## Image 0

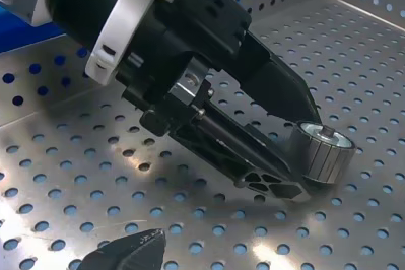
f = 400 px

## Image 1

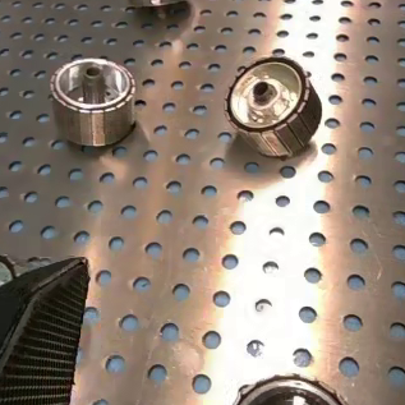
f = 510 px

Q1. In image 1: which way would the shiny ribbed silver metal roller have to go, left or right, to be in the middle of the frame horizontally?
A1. left

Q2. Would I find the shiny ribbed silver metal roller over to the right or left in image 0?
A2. right

